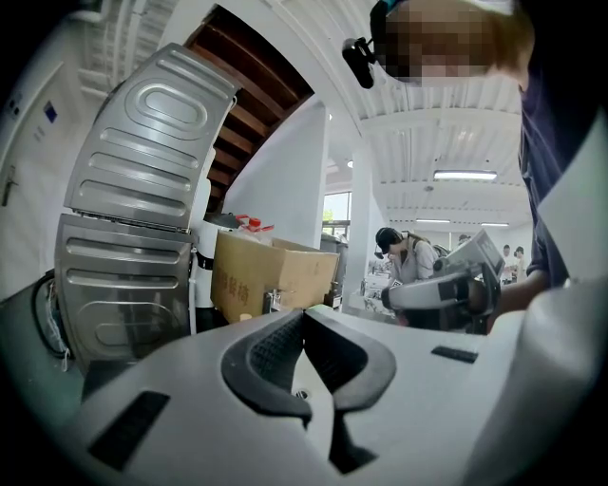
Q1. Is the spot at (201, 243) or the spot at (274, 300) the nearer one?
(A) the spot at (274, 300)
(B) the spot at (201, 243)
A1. A

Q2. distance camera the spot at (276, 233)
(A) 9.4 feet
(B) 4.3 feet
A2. B

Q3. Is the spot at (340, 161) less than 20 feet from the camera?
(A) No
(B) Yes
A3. B

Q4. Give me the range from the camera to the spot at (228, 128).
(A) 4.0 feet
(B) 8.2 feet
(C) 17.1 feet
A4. A

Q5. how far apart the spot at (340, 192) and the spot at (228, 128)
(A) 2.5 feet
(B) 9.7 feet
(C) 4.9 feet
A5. B

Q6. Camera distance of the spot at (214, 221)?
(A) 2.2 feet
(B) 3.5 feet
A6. B

